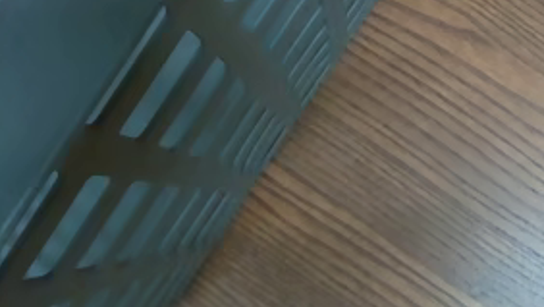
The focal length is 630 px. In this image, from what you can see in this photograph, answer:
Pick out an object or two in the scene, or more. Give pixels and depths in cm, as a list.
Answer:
- grey slatted basket (24, 168): 10.9 cm

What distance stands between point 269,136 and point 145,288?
0.277 feet

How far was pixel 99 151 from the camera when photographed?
129 millimetres

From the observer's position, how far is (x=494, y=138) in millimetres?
330

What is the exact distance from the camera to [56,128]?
0.358 feet

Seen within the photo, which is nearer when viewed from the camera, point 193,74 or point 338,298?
point 193,74

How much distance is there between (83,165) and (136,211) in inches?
2.34

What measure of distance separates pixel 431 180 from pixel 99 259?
8.03 inches

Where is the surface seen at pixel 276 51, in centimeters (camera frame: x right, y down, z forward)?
(0.3, -3.2, 20.9)

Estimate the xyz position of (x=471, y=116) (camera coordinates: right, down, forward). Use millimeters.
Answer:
(109, -21, 335)

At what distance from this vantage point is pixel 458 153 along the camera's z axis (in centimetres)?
33.4

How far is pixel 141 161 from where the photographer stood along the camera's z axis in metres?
0.159

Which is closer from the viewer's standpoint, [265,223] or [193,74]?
[193,74]

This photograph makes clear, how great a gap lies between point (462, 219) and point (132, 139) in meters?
0.231

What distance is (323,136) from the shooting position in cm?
35.1

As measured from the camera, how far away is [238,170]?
0.271 m

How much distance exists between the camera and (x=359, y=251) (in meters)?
0.339
